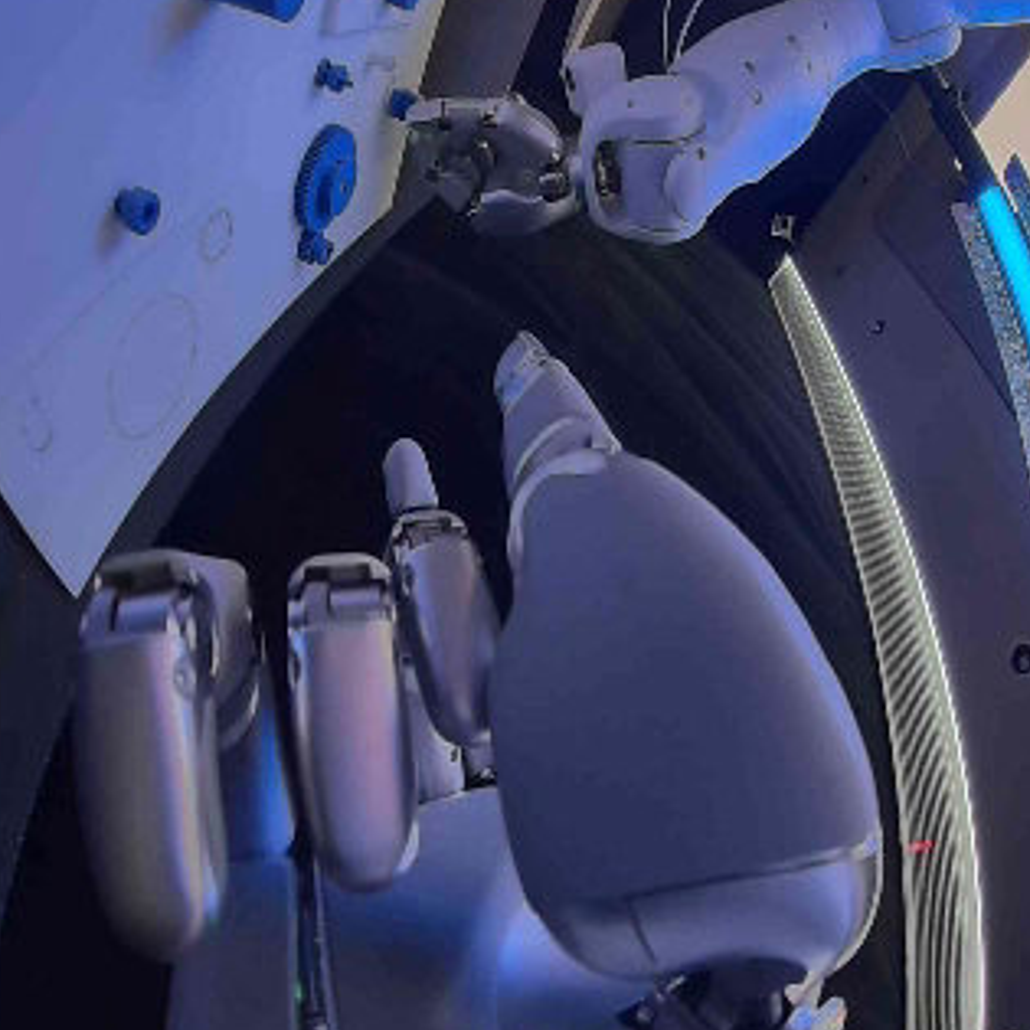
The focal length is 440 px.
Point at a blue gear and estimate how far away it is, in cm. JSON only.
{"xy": [328, 174], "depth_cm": 22.4}
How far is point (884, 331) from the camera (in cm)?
170.1
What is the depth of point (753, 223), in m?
2.67
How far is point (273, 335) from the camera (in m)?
0.29
